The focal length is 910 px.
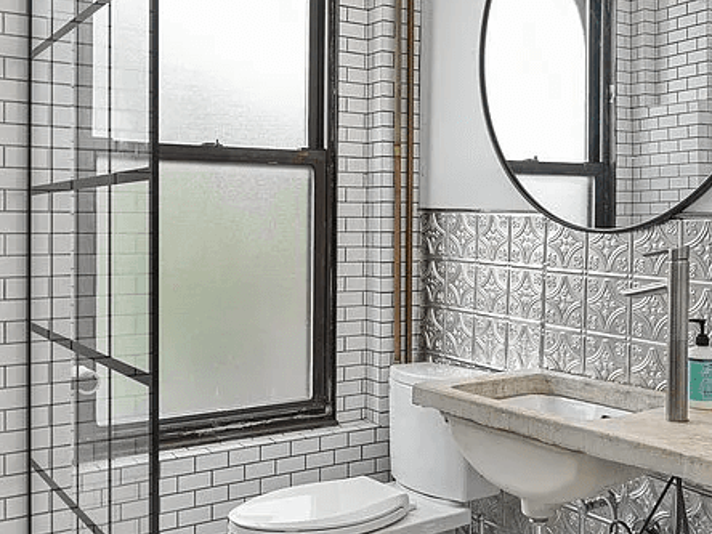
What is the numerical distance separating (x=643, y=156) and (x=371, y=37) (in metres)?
1.16

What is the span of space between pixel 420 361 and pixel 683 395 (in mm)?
1254

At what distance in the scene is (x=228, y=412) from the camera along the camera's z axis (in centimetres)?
283

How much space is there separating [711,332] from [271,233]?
142cm

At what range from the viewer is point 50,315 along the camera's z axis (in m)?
2.18

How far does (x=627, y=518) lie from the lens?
221 cm

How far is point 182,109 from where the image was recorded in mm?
2757

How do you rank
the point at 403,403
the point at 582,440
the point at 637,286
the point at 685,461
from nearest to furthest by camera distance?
the point at 685,461
the point at 582,440
the point at 637,286
the point at 403,403

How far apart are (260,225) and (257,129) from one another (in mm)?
300

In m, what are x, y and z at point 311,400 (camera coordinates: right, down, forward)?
(-0.13, 0.43, 2.98)

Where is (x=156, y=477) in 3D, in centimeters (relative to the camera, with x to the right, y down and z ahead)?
(-33, 35, 157)

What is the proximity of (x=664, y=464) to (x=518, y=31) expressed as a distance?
1413 millimetres

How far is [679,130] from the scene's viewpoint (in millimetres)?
2086

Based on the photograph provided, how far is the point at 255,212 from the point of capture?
2.88 metres

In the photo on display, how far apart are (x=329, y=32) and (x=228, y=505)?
1513 millimetres

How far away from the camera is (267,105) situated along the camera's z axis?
9.48 ft

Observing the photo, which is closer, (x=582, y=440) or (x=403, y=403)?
(x=582, y=440)

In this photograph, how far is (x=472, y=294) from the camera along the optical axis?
277cm

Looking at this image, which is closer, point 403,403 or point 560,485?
point 560,485

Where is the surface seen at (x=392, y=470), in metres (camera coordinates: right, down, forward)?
(0.12, 0.63, 2.85)

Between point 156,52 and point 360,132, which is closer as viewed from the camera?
point 156,52

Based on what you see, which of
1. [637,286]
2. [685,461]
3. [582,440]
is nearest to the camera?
[685,461]

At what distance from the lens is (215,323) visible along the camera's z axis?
2.80 metres
